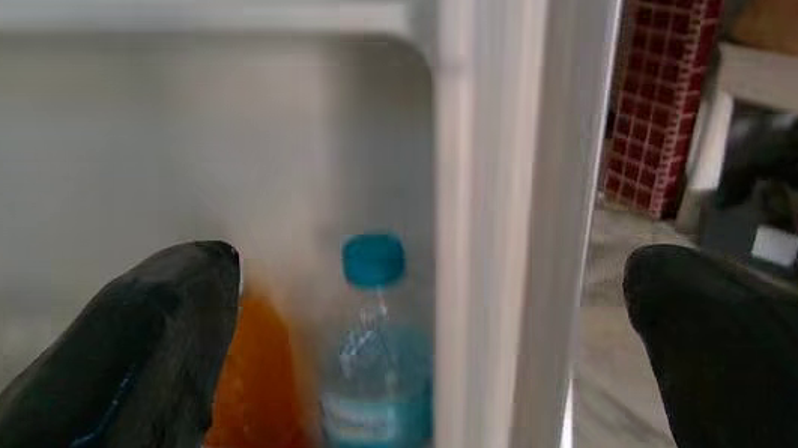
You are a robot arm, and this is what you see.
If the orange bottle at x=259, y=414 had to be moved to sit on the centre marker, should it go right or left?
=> right
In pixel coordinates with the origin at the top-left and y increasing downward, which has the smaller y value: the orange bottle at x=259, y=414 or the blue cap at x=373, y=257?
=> the blue cap
